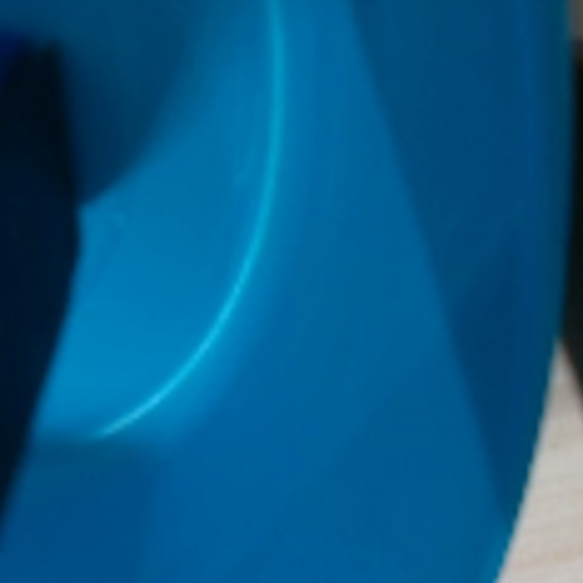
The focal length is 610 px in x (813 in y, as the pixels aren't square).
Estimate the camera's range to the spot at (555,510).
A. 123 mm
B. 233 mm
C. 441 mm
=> A
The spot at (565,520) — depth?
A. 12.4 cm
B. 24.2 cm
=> A
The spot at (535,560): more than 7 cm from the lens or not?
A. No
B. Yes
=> B
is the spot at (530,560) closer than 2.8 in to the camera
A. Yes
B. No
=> B
